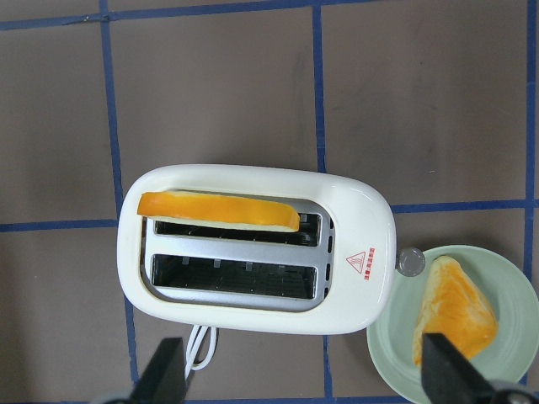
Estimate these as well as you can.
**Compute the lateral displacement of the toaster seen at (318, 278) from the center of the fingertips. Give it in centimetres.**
right by 2.5 centimetres

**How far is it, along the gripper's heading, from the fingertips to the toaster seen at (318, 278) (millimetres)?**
149 millimetres

